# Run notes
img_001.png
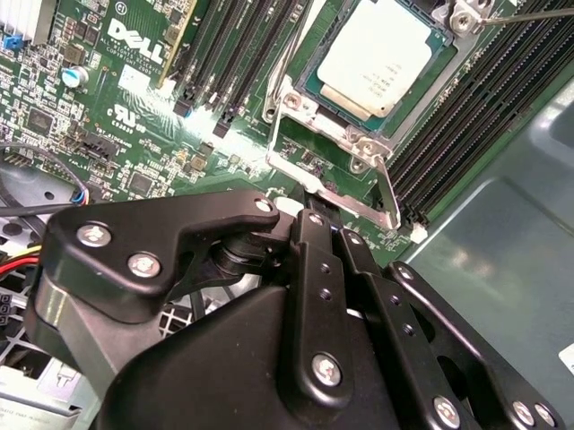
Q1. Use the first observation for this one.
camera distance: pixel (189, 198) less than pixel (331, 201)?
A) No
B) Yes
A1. B

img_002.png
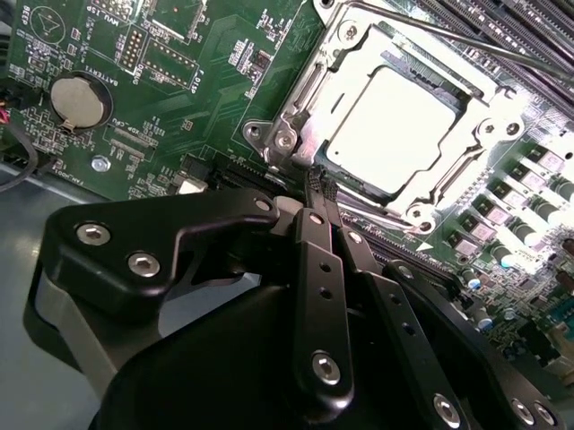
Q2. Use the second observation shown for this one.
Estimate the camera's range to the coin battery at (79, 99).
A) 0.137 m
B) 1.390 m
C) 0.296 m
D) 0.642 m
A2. A

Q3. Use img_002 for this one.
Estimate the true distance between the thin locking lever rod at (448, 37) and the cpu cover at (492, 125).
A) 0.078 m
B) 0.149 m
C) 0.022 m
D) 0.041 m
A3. D

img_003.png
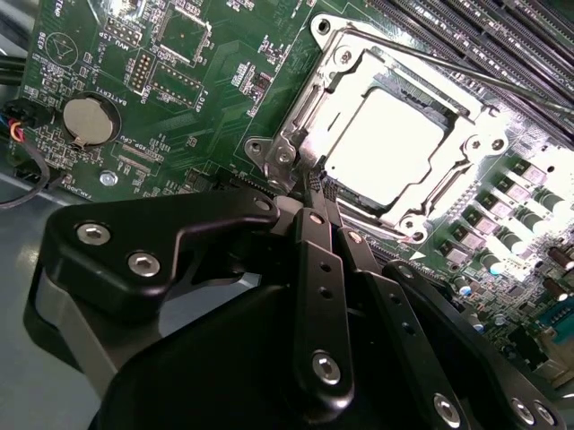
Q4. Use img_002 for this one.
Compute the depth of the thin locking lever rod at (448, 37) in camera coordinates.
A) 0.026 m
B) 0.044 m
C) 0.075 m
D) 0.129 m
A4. D

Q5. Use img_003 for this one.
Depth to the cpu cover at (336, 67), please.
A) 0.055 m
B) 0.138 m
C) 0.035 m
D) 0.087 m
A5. B

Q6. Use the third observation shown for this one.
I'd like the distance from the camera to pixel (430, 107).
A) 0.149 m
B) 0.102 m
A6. A

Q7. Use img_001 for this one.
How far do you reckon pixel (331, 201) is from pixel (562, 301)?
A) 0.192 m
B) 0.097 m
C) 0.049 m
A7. B

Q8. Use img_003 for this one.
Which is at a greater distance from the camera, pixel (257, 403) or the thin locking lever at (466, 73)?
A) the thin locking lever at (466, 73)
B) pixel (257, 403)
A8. A

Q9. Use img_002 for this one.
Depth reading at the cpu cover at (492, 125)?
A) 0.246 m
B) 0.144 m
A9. B

